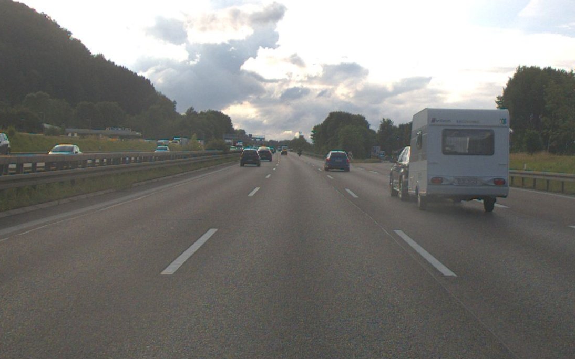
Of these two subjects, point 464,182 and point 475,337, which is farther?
point 464,182

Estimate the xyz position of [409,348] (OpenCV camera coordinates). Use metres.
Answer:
(0.96, 1.28, 6.73)

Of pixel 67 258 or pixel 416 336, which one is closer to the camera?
pixel 416 336

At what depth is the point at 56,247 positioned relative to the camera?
43.5 ft

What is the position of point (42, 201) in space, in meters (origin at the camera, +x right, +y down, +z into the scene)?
(-6.25, 0.53, 22.04)

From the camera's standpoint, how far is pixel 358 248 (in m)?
13.3

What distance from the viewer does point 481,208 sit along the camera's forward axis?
2293cm

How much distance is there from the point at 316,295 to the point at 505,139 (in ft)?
38.2

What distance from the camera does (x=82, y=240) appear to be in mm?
14407

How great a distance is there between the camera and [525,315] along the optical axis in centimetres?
797

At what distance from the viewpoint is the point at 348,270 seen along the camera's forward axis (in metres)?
10.9

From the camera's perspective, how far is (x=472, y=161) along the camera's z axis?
19316mm

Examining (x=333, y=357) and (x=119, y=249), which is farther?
(x=119, y=249)

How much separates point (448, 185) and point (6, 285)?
463 inches

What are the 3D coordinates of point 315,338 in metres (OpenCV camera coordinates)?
(0.23, 1.25, 7.03)

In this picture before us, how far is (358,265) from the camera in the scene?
1157cm

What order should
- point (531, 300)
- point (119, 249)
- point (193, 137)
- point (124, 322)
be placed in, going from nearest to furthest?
point (124, 322) < point (531, 300) < point (119, 249) < point (193, 137)

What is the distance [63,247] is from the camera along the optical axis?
13.3 metres

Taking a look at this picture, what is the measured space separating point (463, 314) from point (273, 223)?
9.85 metres

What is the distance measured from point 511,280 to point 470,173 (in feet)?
30.7

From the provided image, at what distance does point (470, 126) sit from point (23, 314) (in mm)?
13303

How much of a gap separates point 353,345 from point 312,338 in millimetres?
413

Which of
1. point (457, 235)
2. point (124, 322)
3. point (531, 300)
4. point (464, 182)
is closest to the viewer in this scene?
point (124, 322)
